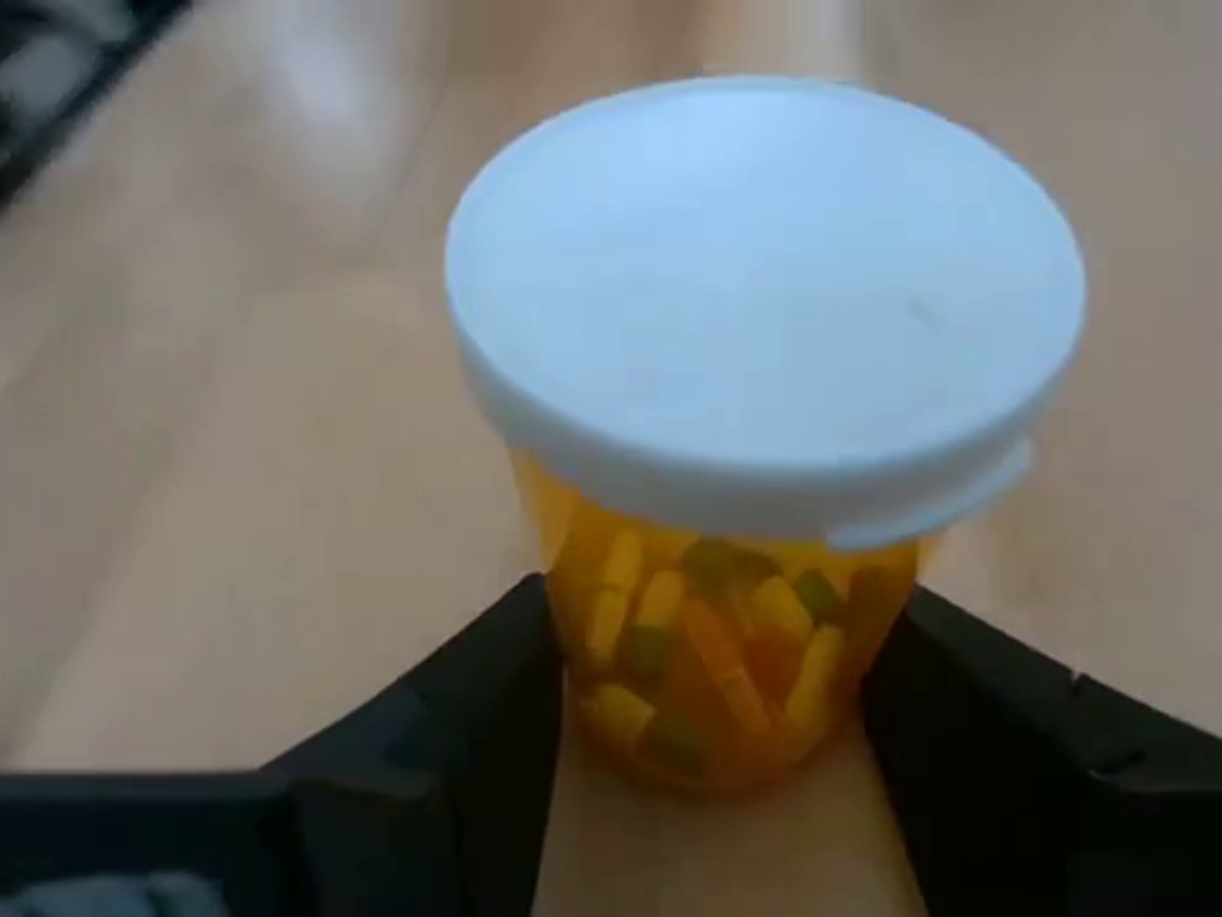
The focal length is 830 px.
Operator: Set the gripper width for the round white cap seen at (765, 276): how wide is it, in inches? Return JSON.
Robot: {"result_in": 1.7}
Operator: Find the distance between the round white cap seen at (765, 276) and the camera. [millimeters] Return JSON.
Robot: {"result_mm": 58}
